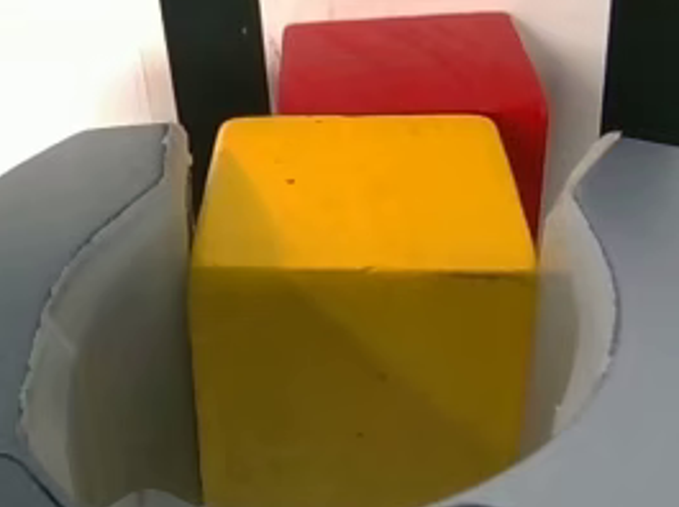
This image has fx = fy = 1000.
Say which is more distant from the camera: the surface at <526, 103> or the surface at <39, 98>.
It would be the surface at <39, 98>.
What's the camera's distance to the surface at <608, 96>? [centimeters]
19.3 centimeters from the camera.
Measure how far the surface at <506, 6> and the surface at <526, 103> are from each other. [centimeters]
About 3.7 centimeters apart.
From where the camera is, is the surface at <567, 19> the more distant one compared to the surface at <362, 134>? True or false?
true
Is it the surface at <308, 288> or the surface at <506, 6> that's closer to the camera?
Closer: the surface at <308, 288>
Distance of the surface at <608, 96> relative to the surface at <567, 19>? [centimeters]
Estimated: 1.8 centimeters.
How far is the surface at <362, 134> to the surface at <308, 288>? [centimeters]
About 3.2 centimeters.
